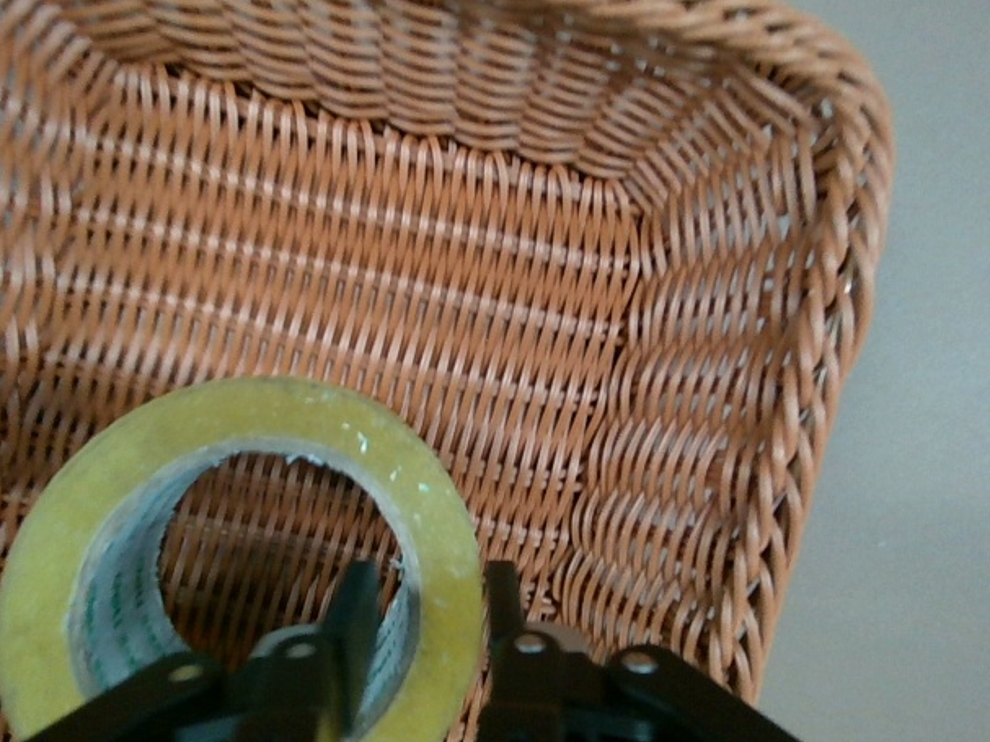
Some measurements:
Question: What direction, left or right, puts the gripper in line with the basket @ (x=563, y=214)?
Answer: right

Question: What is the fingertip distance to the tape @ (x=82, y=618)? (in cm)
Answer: 8.1

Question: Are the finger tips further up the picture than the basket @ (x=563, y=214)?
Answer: no

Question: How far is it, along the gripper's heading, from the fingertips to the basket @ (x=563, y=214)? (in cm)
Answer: 5.0

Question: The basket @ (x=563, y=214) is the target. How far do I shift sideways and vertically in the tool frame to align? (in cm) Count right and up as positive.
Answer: [4.1, 10.4]

